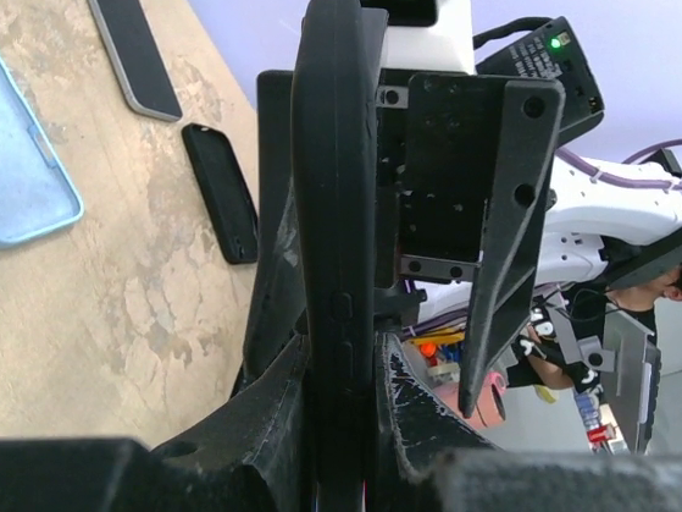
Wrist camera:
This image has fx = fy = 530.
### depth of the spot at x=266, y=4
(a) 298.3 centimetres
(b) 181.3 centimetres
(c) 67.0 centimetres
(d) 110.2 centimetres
c

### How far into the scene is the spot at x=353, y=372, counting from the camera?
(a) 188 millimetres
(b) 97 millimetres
b

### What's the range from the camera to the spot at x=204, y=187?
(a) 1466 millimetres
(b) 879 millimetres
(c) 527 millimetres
c

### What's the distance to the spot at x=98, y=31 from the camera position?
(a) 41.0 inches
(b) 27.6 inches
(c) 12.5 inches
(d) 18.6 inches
d

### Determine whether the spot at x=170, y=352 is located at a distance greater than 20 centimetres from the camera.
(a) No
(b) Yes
b

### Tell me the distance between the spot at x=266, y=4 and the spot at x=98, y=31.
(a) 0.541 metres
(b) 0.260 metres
b

